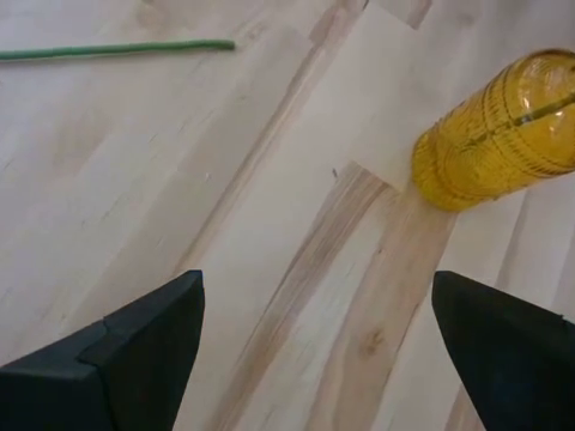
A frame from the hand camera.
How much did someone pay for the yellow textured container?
I can't tell its price from a photo.
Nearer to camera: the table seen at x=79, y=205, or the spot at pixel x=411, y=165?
The table seen at x=79, y=205.
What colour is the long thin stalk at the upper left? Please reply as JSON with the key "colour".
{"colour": "green"}
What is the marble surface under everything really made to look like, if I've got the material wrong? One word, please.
Wood
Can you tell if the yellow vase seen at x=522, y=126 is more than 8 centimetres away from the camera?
Yep.
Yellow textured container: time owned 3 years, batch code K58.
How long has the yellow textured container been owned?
3 years
